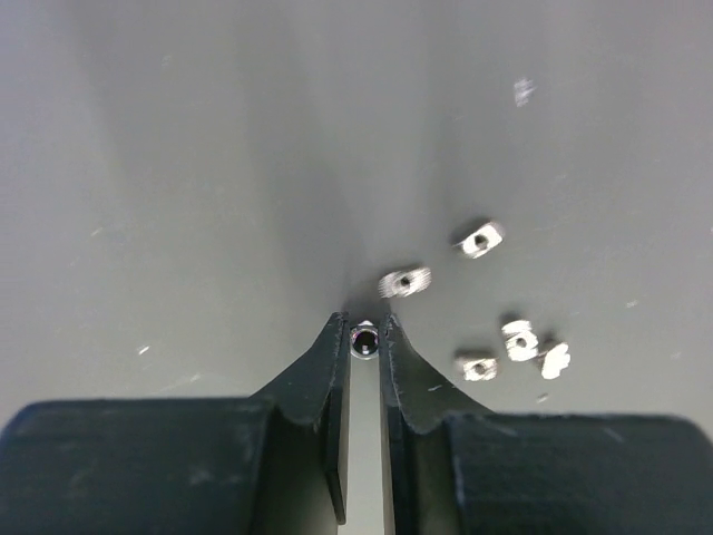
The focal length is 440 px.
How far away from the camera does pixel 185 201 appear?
14.2 cm

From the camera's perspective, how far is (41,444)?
32 mm

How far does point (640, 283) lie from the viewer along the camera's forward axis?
145mm

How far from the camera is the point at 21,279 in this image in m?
0.153

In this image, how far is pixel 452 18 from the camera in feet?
0.404

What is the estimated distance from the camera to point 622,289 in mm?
146

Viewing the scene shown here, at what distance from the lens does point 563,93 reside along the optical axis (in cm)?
12.8

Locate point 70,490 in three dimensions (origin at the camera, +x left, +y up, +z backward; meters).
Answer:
(0.020, -0.015, -0.030)

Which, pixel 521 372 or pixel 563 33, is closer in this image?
pixel 563 33

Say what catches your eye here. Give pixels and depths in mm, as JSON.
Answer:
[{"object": "tabletop", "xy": [223, 166], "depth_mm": 138}]

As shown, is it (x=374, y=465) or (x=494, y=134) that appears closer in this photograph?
(x=494, y=134)

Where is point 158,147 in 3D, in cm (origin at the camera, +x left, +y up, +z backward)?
(6.5, 3.8, -13.7)

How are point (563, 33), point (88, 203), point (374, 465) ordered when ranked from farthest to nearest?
point (374, 465), point (88, 203), point (563, 33)

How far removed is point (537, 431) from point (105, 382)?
176mm

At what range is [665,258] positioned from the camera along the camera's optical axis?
0.465ft

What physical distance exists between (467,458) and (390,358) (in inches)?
2.82

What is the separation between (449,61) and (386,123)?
0.082 feet

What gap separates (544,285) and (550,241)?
0.015 m
